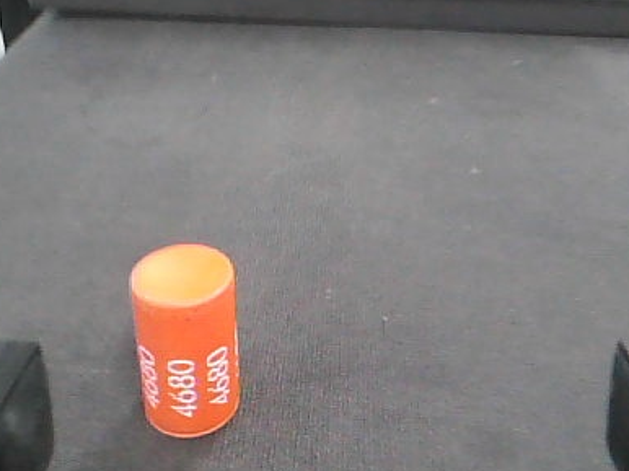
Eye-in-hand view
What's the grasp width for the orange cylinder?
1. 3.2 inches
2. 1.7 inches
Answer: 2. 1.7 inches
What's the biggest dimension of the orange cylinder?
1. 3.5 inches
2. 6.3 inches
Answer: 1. 3.5 inches
